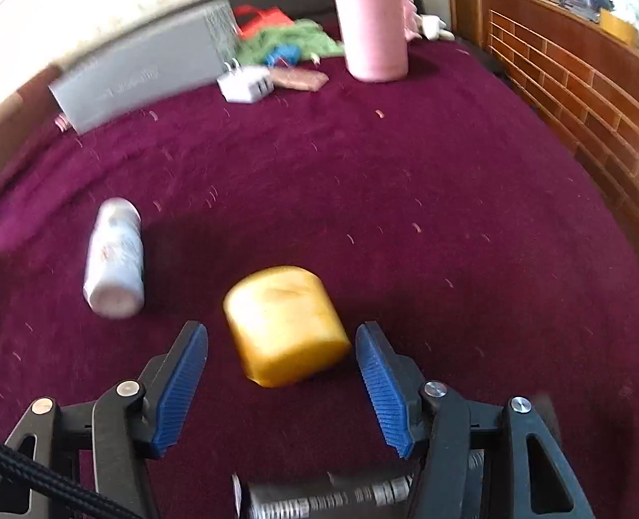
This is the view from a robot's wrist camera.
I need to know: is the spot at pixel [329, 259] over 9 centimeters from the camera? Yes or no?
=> yes
